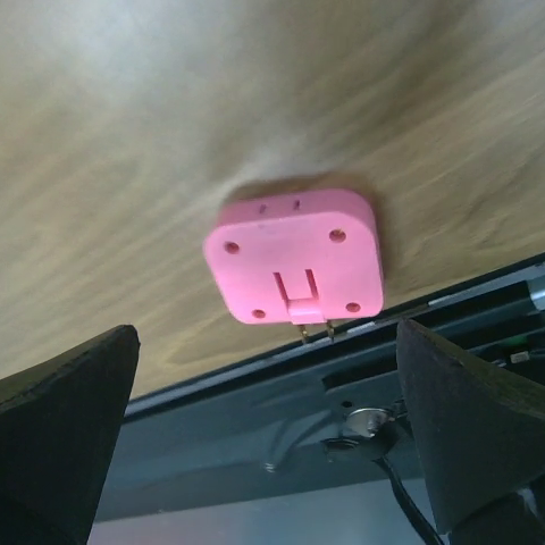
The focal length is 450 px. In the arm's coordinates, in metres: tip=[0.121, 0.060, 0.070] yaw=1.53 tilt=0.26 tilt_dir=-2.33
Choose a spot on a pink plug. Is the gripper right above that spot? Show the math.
Pink plug: at (293, 258)
Going straight down, the gripper lands at: (284, 271)
Offset right in the image ≈ 0.003 m
Offset up in the image ≈ 0.007 m
Image right, in the arm's axes = (cos(yaw), sin(yaw)) = (cos(1.53), sin(1.53)) = (0.041, 0.999)
Image up, in the arm's axes = (-sin(yaw), cos(yaw)) = (-0.999, 0.041)
Move = offset right * image right + offset up * image up = 0.003 * (0.041, 0.999) + 0.007 * (-0.999, 0.041) = (-0.007, 0.003) m
Goal = tip + move = (0.121, 0.060) + (-0.007, 0.003) = (0.114, 0.063) m
Distance to move = sqrt((-0.007)^2 + 0.003^2) = 0.008 m
Lined up (within 0.02 m)? 0.008 < 0.02, so yes
